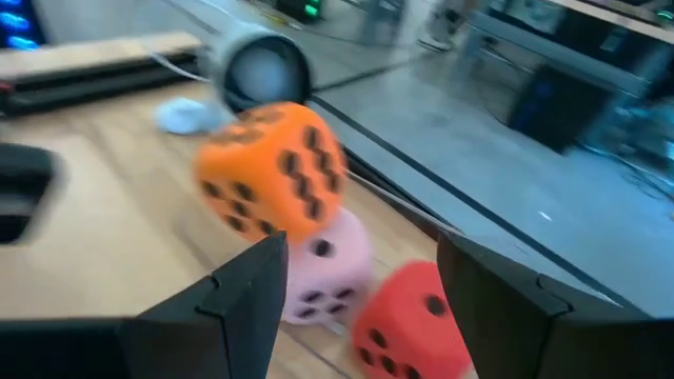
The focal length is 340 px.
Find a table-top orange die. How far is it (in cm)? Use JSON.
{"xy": [270, 161], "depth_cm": 20.8}
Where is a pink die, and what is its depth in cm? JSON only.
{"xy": [329, 264], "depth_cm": 26.2}
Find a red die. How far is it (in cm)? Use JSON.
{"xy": [405, 335], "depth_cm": 23.1}
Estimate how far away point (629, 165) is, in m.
2.304
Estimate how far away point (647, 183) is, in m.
2.167
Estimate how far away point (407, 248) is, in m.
0.392
